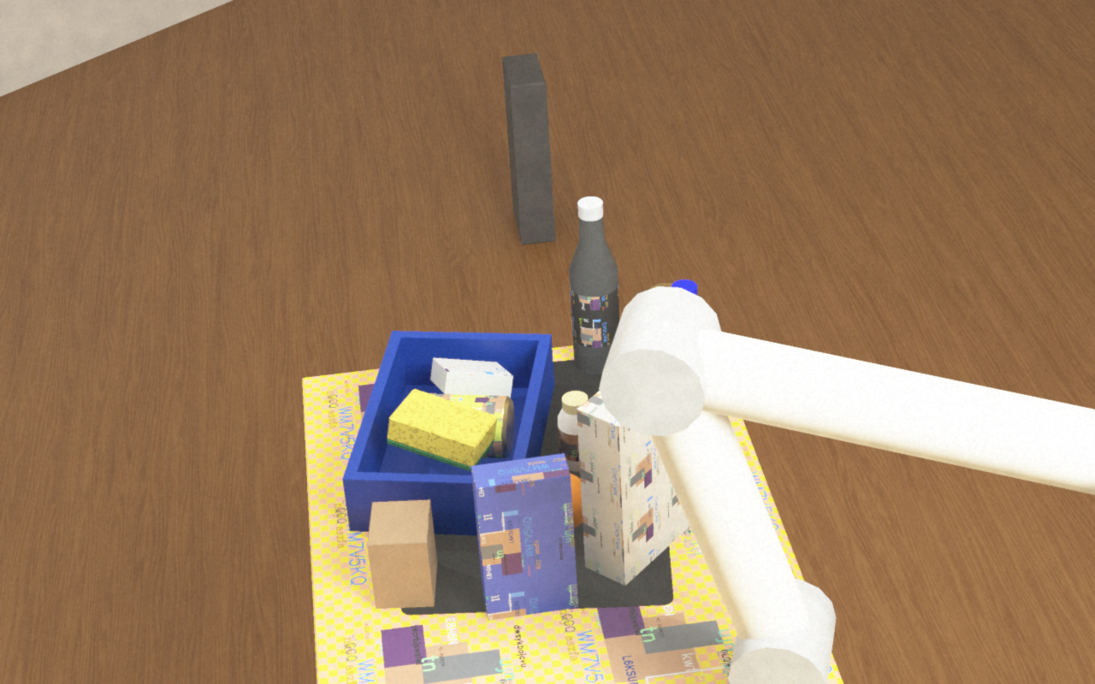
At what distance from the camera does the spot at (866,196) appear? [m] Number only.
4.54
Estimate depth: the bottle seen at (593,291). [m] Number only.
2.32
Is the distance from the camera to the box seen at (525,536) greater than the distance to the spot at (80,261)? (Y/N)
N
